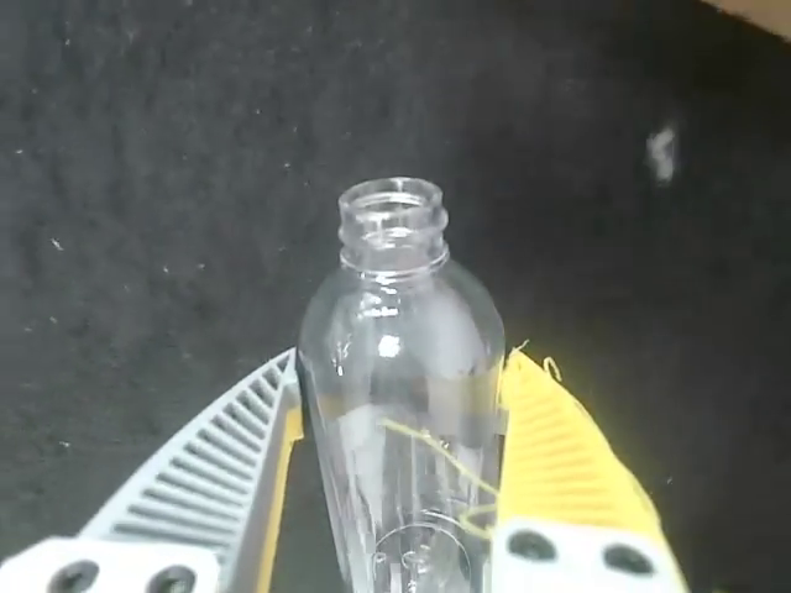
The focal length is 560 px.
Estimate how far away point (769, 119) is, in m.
0.154
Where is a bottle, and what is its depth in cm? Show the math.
Pixel: (402, 346)
Opposite edges: (302, 385), (497, 385)
Apparent size = 497 - 302 = 195 px
Actual size ≈ 4.2 cm
Depth = focal length × actual size / apparent size = 560 × 4.2 / 195 = 12.1 cm
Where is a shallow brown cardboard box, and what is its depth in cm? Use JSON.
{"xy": [773, 19], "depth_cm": 14.2}
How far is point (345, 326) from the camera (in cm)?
11.5
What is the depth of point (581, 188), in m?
0.160
